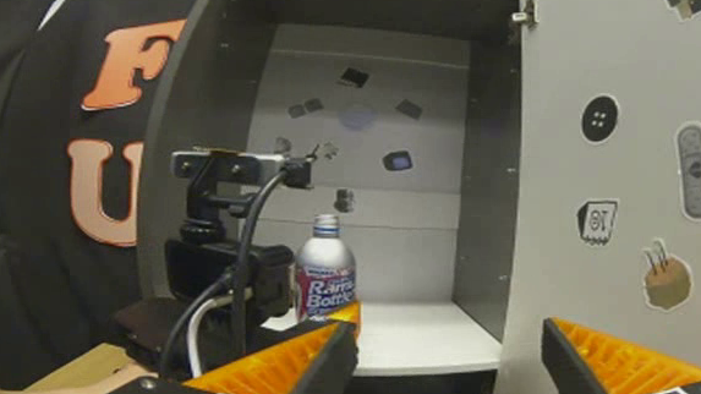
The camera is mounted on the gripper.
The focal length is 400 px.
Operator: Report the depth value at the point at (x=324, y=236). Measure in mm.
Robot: about 445 mm
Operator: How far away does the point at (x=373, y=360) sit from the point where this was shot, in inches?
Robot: about 17 in
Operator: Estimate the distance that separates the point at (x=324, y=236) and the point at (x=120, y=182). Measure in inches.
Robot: about 28 in
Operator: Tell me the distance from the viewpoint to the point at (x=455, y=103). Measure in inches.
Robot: about 26 in
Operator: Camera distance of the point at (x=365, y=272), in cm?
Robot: about 67 cm
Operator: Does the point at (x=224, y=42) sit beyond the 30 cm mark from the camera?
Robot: yes
